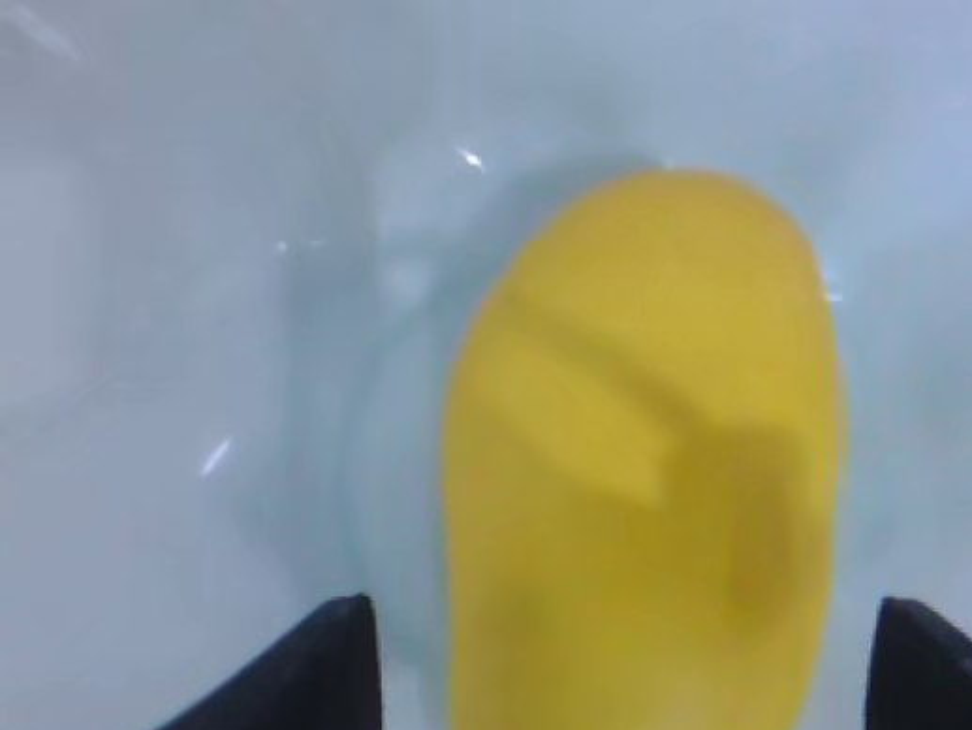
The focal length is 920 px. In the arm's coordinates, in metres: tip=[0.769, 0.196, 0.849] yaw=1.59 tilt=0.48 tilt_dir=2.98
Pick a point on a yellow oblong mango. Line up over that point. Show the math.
Yellow oblong mango: pixel (638, 529)
Where the gripper would land: (610, 647)
Gap right in the picture: about 0.004 m
Gap up in the picture: about 0.017 m
Picture right, in the arm's axes = (cos(yaw), sin(yaw)) = (cos(1.59), sin(1.59)) = (-0.019, 1.000)
Picture up, in the arm's axes = (-sin(yaw), cos(yaw)) = (-1.000, -0.019)
Move = gap right * picture right + gap up * picture up = 0.004 * (-0.019, 1.000) + 0.017 * (-1.000, -0.019) = (-0.017, 0.004) m
Target = tip + move = (0.769, 0.196) + (-0.017, 0.004) = (0.752, 0.200) m
Length of the move = sqrt((-0.017)^2 + 0.004^2) = 0.017 m
Lined up before moving (within 0.02 m)? 0.017 < 0.02, so yes
